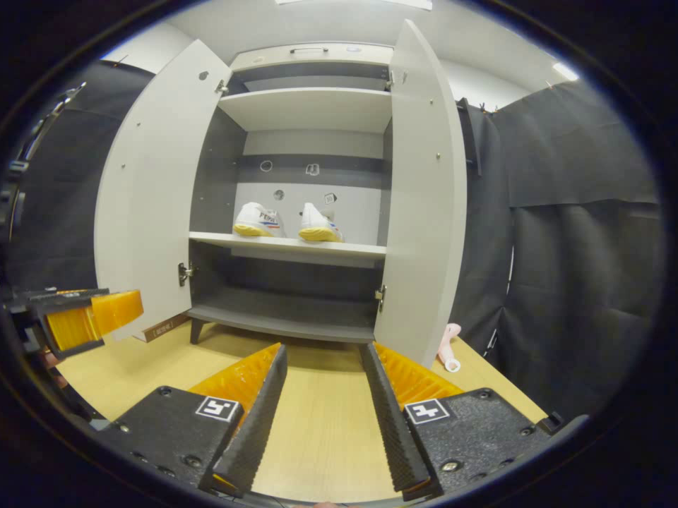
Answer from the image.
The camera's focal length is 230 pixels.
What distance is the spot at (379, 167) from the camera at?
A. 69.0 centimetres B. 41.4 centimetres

A. 69.0 centimetres

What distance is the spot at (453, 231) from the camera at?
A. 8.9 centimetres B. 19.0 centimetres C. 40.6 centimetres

B. 19.0 centimetres

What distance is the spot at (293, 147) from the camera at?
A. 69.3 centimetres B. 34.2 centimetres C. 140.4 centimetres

A. 69.3 centimetres

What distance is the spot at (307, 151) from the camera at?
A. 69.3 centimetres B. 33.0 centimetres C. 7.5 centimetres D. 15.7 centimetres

A. 69.3 centimetres

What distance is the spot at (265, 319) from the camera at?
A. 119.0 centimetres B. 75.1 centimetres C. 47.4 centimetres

C. 47.4 centimetres

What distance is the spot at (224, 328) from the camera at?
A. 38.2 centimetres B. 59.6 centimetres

B. 59.6 centimetres

